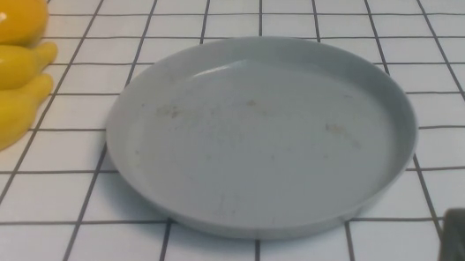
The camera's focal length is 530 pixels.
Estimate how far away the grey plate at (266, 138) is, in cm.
32.4
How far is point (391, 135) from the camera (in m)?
0.352
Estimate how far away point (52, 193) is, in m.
0.317
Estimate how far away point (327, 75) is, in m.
0.407
